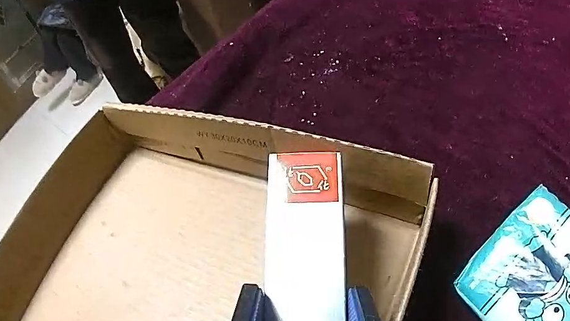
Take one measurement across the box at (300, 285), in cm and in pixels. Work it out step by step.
Actual size ≈ 2.6 cm
Endpoints: (264, 285), (345, 285)
Apparent size = 345 - 264 = 81 px
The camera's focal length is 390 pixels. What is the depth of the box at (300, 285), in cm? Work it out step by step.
Depth = focal length · actual size / apparent size = 390 · 2.6 / 81 = 12.5 cm
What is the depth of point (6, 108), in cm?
212.8
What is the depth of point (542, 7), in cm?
24.1
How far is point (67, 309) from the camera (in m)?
0.180
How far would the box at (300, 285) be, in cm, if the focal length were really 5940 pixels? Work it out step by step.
Depth = focal length · actual size / apparent size = 5940 · 2.6 / 81 = 190.7 cm
